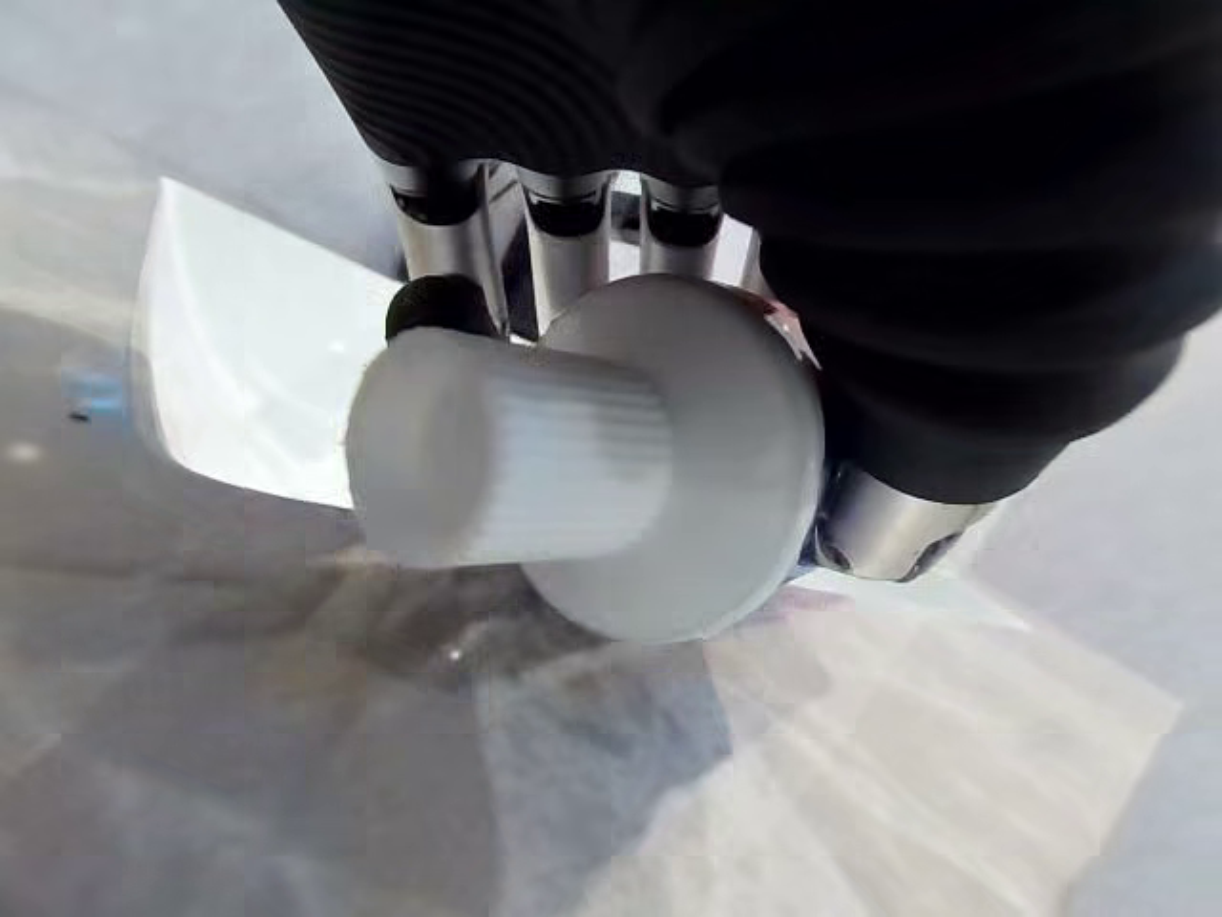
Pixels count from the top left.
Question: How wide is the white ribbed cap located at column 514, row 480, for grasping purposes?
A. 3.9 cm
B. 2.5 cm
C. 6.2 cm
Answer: B

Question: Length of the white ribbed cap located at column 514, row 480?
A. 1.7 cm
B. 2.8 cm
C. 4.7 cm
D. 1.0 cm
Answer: C

